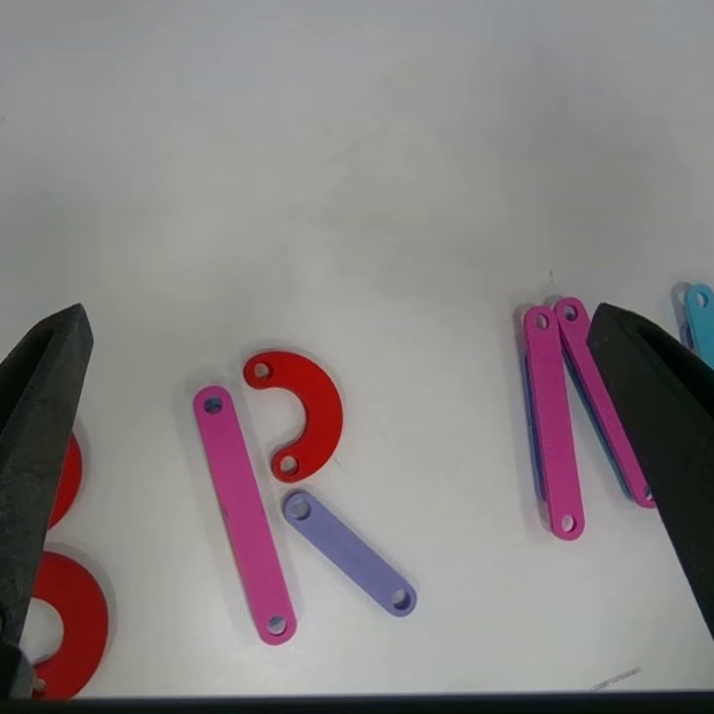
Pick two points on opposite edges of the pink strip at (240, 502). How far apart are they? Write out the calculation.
Physical span ≈ 13.1 cm
Opposite edges: (207, 386), (280, 643)
Span in pixels = √((280 - 207)² + (643 - 386)²) = 267 px
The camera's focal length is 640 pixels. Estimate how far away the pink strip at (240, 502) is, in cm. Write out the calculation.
Depth = focal length × physical span / span in pixels = 640 × 13.1 / 267 = 31.4 cm
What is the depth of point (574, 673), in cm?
34.9
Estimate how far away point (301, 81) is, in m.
0.364
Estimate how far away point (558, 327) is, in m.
0.362
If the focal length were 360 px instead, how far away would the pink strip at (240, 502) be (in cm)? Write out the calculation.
Depth = focal length × physical span / span in pixels = 360 × 13.1 / 267 = 17.7 cm
